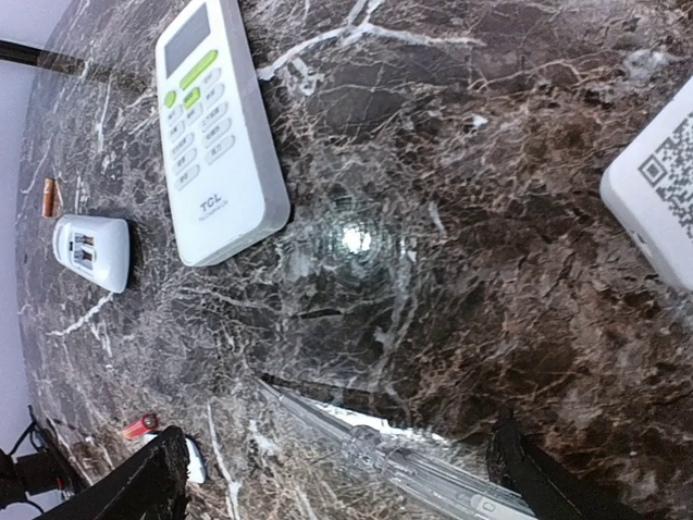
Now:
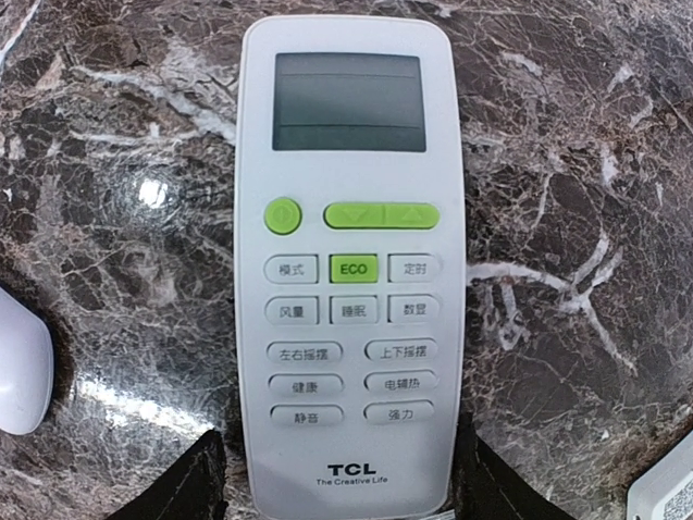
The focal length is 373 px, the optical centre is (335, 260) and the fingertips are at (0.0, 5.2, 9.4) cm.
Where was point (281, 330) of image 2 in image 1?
[172, 143]
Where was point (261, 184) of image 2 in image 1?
[164, 94]
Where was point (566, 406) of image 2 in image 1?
[391, 108]
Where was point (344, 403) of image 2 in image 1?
[198, 161]
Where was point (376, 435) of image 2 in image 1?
[210, 173]
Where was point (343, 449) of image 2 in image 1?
[203, 190]
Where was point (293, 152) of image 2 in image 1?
[170, 74]
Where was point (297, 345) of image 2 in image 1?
[176, 143]
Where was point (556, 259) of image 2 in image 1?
[327, 21]
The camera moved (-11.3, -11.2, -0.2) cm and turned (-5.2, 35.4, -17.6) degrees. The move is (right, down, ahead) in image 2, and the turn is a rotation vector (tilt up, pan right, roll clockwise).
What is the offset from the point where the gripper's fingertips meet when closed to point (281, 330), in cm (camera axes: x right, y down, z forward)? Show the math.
Match in image 1: (172, 143)
Lens distortion: too large to triangulate
Estimated depth ≈ 8.4 cm
Right of the camera = (x - centre x) × depth / focal length = (281 - 335) × 8.4 / 373 = -1.2 cm
Down from the camera = (y - centre y) × depth / focal length = (330 - 260) × 8.4 / 373 = 1.6 cm
From the fingertips = (right, down, depth) - fingertips = (-1.2, 1.6, 8.4) - (0.0, 5.2, 9.4) = (-1.2, -3.6, -1.0) cm
Between the fingers? no
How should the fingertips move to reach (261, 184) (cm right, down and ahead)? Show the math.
Match in image 1: (164, 94)
Lens distortion: too large to triangulate
Estimated depth ≈ 8.3 cm
Right of the camera = (x - centre x) × depth / focal length = (261 - 335) × 8.3 / 373 = -1.6 cm
Down from the camera = (y - centre y) × depth / focal length = (184 - 260) × 8.3 / 373 = -1.7 cm
From the fingertips = (right, down, depth) - fingertips = (-1.6, -1.7, 8.3) - (0.0, 5.2, 9.4) = (-1.6, -6.9, -1.1) cm
Between the fingers? no
